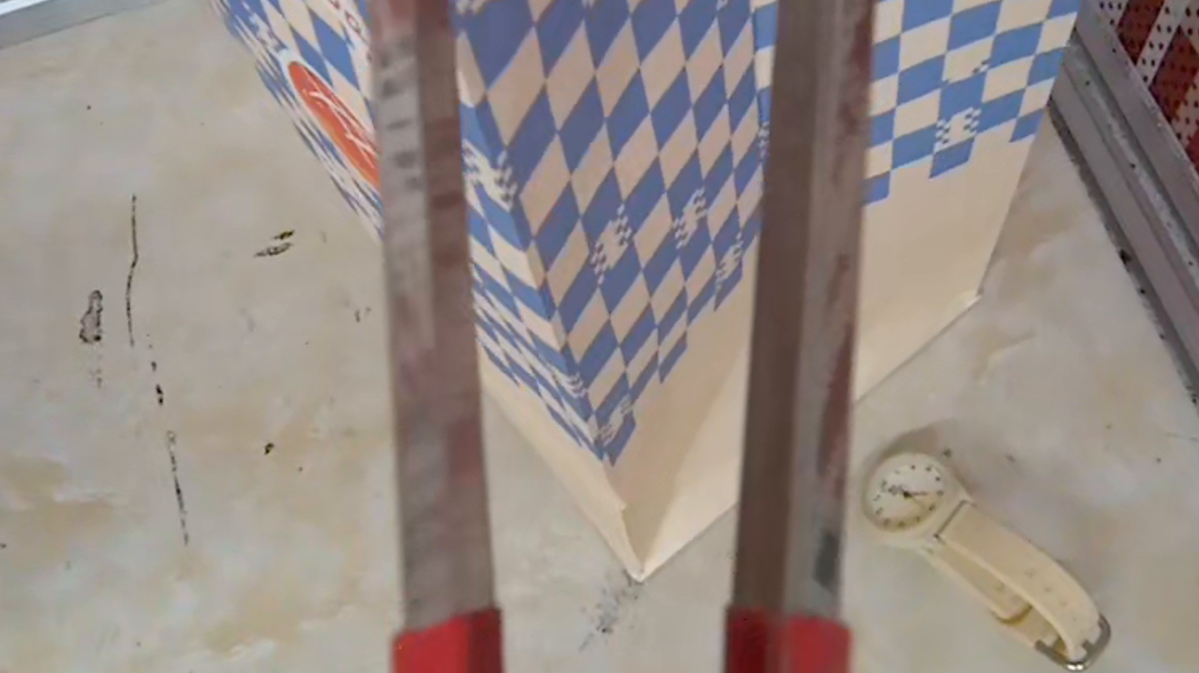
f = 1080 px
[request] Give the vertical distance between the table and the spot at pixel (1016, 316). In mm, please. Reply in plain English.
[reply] It's 0 millimetres up.
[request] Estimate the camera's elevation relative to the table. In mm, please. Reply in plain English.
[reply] The camera is at 351 millimetres.
